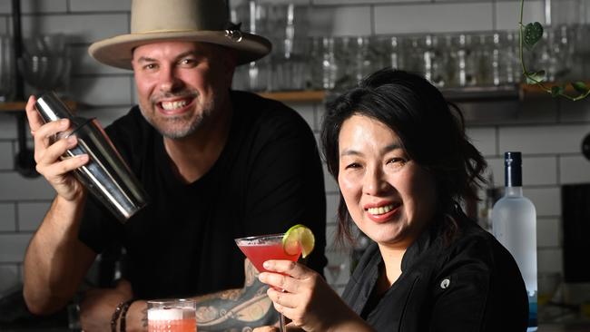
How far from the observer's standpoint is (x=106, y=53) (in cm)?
295

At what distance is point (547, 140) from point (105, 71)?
5.94ft

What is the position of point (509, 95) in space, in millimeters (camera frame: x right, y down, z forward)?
(806, -264, 3877)

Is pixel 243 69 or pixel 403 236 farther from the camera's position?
pixel 243 69

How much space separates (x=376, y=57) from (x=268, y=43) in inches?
41.7

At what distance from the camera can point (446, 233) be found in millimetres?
1742

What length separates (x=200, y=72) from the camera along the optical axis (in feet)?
8.94

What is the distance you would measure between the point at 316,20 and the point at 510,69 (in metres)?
0.81

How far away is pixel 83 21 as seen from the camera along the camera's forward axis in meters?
4.20

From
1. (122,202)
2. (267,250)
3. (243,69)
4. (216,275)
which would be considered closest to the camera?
(267,250)

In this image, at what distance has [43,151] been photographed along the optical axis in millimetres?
2393

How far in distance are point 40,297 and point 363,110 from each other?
136 cm

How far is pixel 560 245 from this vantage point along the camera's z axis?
164 inches

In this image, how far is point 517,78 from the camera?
390cm

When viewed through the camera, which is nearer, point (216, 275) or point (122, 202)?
point (122, 202)

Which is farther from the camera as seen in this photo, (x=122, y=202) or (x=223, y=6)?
(x=223, y=6)

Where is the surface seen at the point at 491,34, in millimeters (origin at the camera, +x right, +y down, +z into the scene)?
(784, -527, 4117)

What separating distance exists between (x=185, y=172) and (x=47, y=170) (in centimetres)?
49

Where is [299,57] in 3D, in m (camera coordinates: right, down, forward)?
(0.02, -0.42, 3.99)

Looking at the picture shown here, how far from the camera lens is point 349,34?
164 inches

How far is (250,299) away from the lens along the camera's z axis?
249cm

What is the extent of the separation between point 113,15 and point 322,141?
2.44 metres

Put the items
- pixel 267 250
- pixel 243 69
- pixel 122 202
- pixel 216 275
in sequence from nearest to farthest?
pixel 267 250, pixel 122 202, pixel 216 275, pixel 243 69
